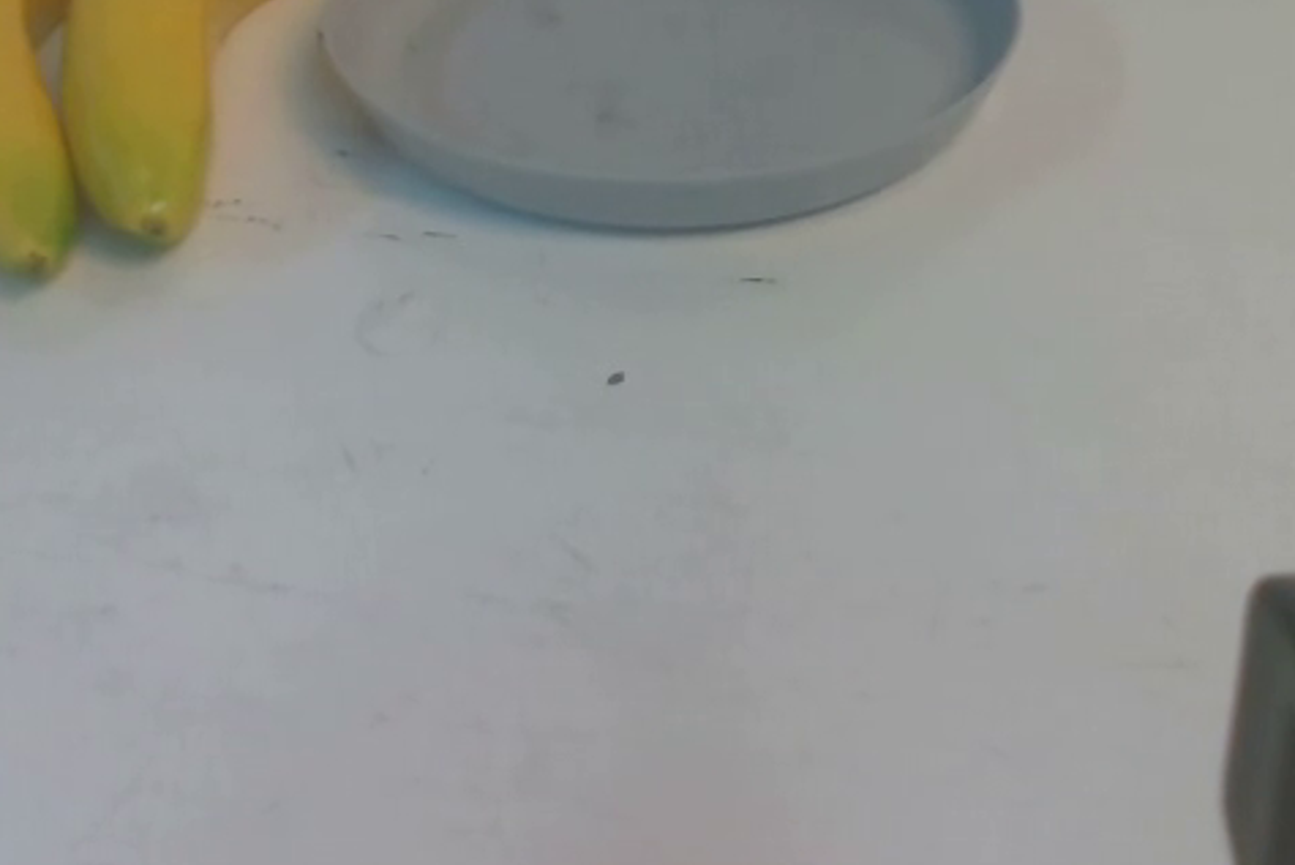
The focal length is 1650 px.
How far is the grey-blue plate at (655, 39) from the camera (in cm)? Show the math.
Real span ≈ 18.4 cm
Edge pixels: (325, 42), (1012, 42)
Span in the image = 1012 − 325 = 687 px
Depth = focal length × real span ÷ span in the image = 1650 × 18.4 ÷ 687 = 44.2 cm
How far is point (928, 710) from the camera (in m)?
0.29
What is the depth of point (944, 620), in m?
0.31
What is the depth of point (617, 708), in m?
0.29
